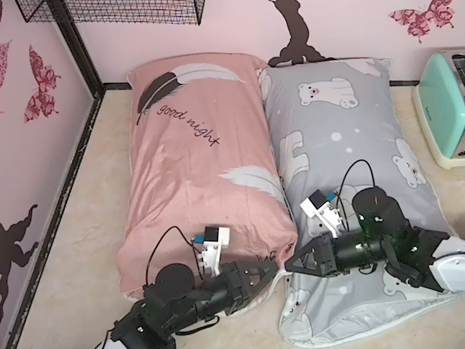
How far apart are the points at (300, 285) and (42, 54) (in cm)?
77.9
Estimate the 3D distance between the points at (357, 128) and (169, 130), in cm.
41.6
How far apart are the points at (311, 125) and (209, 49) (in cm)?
40.9
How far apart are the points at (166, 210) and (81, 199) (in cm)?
30.1
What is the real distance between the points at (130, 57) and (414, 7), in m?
0.793
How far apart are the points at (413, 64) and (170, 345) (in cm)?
95.4
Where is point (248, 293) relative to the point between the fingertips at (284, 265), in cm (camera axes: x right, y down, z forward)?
-5.9, 2.7, -5.6
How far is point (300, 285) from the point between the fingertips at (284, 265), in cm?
9.8
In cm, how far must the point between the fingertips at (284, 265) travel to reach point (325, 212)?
11.9
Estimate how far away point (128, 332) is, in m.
0.629
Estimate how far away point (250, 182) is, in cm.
86.7
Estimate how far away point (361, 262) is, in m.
0.699
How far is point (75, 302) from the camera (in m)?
0.858
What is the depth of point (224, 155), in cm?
89.6
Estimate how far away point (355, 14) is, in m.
1.131
